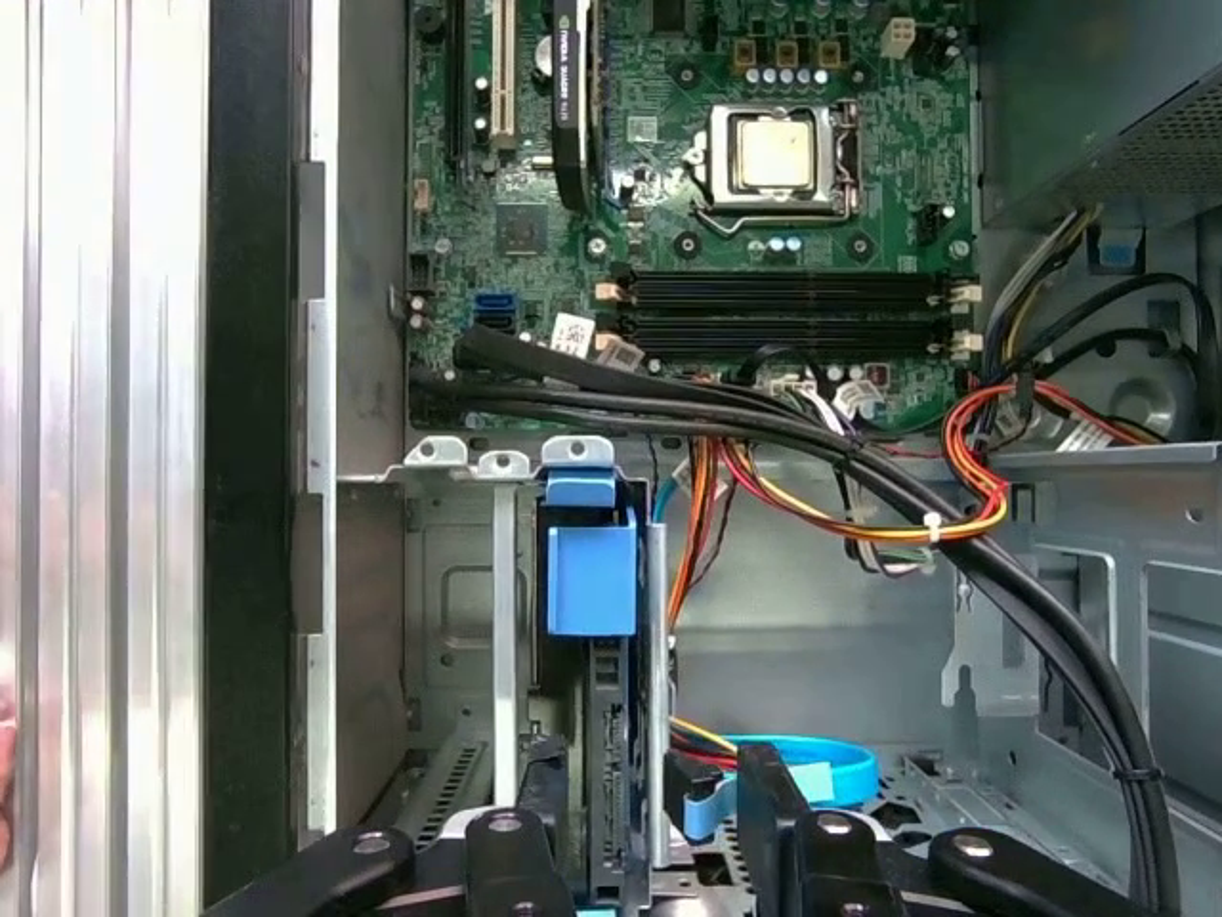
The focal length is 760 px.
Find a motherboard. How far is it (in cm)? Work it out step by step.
Location: (659, 186)
Endpoints: (409, 213), (970, 213)
Size in pixels = 970 − 409 = 561 px
Real size ≈ 24.4 cm
Distance from the camera = focal length × real size / size in pixels = 760 × 24.4 / 561 = 33.1 cm
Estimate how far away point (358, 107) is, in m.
0.26
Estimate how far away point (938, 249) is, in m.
0.33
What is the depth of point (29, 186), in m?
0.34
